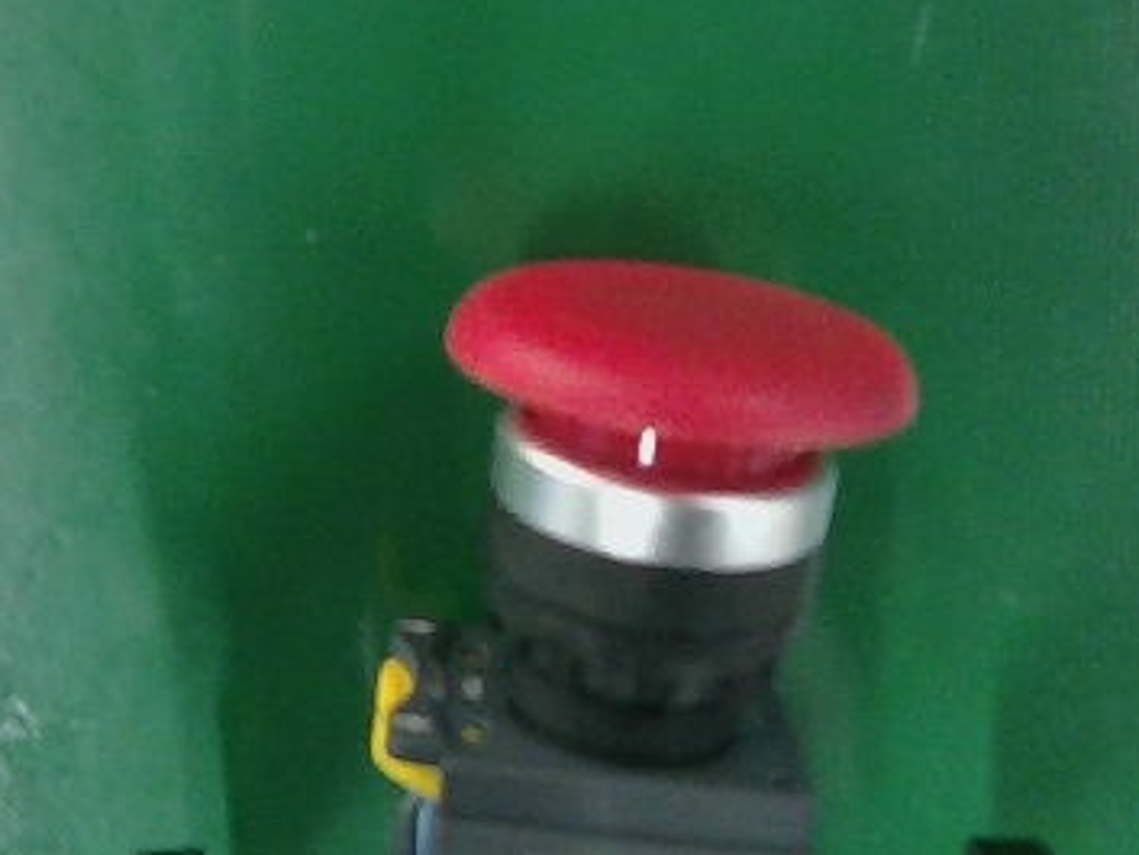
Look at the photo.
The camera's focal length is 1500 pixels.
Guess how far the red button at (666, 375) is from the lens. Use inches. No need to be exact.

5 in

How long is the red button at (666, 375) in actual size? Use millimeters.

41 mm

